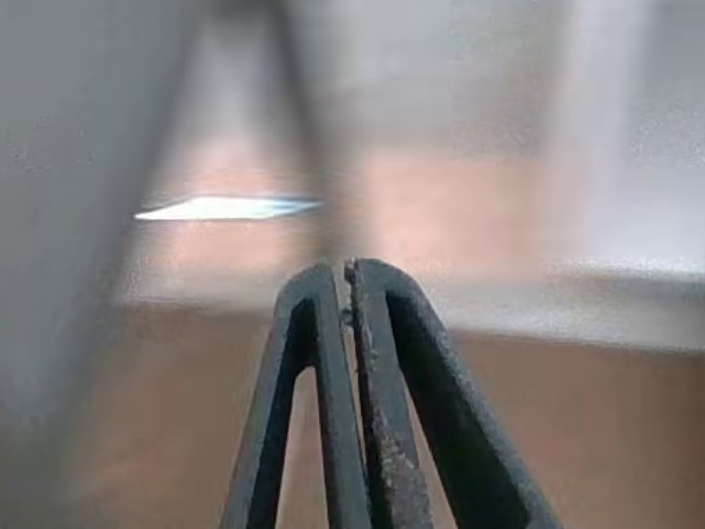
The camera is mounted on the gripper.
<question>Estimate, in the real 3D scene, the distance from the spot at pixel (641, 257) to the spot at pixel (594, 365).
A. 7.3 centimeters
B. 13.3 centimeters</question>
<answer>B.</answer>
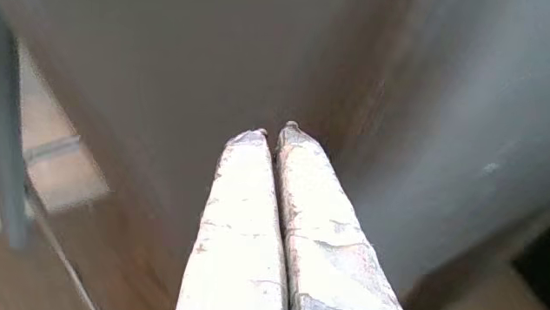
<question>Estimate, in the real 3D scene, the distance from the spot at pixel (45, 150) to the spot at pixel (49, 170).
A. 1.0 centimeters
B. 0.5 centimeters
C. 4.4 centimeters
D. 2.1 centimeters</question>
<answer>C.</answer>
